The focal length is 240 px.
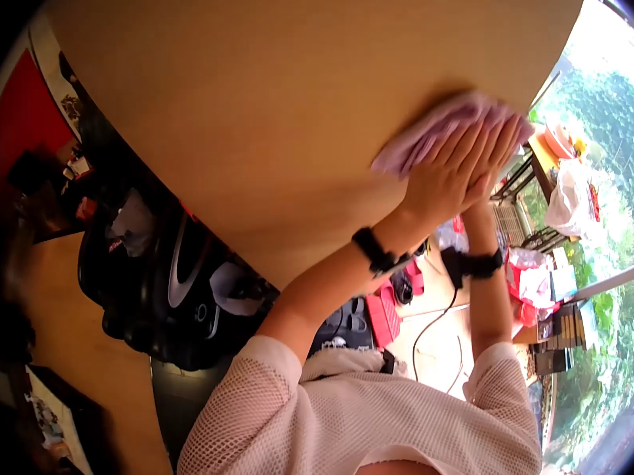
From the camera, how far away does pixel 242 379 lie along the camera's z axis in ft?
0.665

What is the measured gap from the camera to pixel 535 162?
912 millimetres

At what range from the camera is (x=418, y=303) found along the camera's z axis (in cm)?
135.0

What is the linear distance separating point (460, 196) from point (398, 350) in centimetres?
130.5

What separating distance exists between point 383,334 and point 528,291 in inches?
36.14

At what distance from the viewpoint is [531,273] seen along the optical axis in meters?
0.942

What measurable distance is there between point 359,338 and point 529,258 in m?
1.182

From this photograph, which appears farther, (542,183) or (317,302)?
(542,183)

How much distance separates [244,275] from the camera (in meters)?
1.389

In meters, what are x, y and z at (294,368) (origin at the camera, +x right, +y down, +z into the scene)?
(-0.027, 0.142, 0.238)

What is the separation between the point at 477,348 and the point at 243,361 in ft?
1.113

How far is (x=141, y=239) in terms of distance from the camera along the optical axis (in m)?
0.868

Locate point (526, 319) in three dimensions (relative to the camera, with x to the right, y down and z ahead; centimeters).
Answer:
(120.1, 48.1, 95.8)

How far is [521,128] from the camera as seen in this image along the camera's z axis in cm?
18.9

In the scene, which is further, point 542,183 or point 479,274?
point 542,183

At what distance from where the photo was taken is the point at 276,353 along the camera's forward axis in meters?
0.236

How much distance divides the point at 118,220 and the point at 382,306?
56.83 inches

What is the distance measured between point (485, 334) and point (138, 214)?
125.1 cm

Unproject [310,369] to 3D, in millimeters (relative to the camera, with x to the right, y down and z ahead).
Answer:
(-15, 257, 426)

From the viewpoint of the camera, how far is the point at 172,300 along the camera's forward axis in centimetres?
89.5
